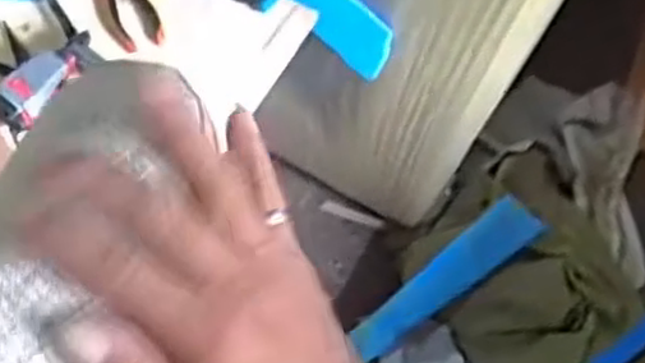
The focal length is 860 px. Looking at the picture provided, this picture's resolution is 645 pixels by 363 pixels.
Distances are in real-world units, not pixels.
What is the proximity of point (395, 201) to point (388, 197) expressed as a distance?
0.039 ft

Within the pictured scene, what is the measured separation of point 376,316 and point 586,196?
0.471 m

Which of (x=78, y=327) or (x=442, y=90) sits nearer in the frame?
(x=78, y=327)

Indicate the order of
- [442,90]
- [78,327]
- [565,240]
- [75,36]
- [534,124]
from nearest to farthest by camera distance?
[78,327], [75,36], [442,90], [565,240], [534,124]

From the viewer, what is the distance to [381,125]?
4.287 feet

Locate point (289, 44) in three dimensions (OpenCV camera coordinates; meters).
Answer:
(-0.042, -0.173, 1.085)

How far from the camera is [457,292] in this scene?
1.434m

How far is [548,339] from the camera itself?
1.474m

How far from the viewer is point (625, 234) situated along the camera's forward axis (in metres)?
1.625

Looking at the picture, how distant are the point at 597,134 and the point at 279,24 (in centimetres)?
78.2

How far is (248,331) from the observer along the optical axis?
306mm

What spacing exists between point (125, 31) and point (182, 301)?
0.768 metres

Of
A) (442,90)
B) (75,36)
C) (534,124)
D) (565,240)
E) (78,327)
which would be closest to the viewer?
(78,327)

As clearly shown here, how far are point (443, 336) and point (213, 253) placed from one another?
1204 millimetres

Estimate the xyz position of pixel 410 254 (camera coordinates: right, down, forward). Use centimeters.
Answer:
(14.6, 12.4, 151.2)

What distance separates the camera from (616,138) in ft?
5.352

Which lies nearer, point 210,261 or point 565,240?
point 210,261

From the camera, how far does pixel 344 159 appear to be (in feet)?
4.803

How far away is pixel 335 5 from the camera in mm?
1121

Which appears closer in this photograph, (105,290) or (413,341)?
(105,290)

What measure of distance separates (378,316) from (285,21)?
1.797 ft

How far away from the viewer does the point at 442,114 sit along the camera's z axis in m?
1.247

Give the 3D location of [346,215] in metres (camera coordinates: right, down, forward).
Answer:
(0.039, 0.059, 1.529)
